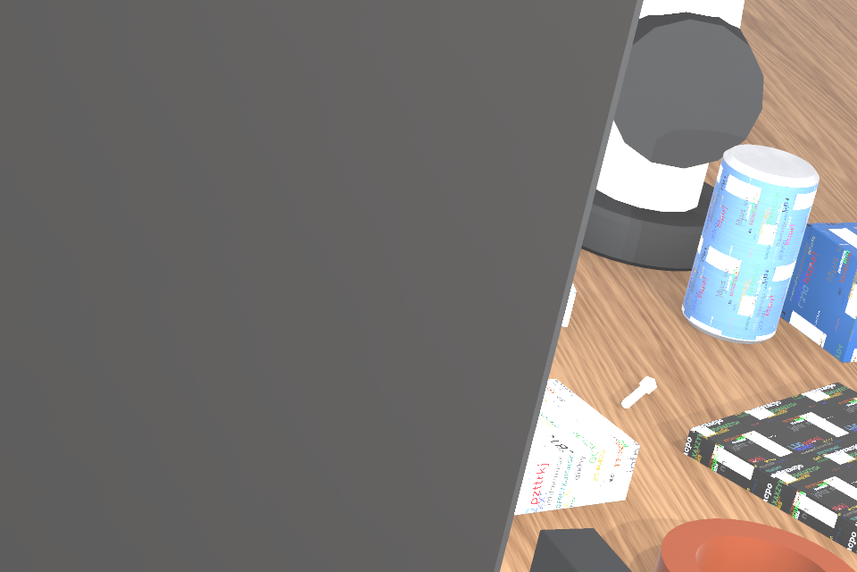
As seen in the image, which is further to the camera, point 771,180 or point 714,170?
point 714,170

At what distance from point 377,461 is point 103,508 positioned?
0.404 ft

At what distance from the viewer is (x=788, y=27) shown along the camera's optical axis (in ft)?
7.937

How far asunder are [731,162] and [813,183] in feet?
0.184

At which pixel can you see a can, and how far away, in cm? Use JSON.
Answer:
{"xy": [750, 243], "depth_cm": 158.9}

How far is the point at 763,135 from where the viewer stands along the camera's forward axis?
2.066 metres

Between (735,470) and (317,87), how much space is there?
641mm

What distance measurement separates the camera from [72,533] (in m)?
0.941

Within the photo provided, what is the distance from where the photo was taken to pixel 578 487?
1341 millimetres

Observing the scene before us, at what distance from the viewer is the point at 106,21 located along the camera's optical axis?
2.852 feet

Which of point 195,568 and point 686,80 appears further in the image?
point 686,80

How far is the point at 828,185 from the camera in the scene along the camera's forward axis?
1976mm

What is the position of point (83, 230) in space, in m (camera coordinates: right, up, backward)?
(-0.129, 0.021, -0.899)

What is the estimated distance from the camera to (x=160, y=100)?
2.854 ft

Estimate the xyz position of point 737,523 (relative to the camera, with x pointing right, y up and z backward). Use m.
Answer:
(0.170, -0.130, -1.317)

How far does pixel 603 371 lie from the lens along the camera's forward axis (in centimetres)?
153.0

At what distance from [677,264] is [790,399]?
230 millimetres

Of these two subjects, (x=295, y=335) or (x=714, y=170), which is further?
(x=714, y=170)
